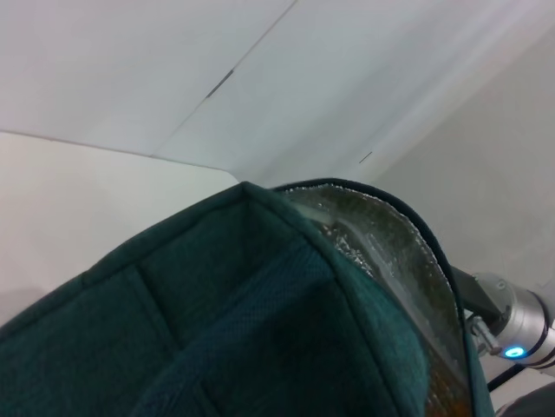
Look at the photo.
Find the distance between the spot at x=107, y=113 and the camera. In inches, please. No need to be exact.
20 in.
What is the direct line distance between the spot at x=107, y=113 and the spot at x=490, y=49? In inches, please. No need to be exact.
39 in.
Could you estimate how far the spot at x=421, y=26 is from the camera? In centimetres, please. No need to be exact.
83 cm.
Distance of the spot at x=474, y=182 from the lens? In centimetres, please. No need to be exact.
155 cm.
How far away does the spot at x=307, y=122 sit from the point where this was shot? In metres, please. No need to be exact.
0.85 m.
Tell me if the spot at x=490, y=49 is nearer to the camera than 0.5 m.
No.
